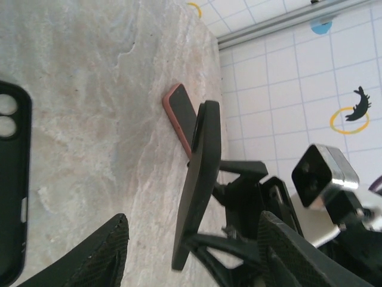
<question>How far in the gripper's pointing direction does the black case @ column 12, row 197 lie beyond the fingertips? Measure in centimetres.</question>
<answer>Approx. 6.8 cm.</answer>
<question>Say whether the arm needs to shift left or right to align with the black case @ column 12, row 197.</question>
<answer>Left, that's it.</answer>
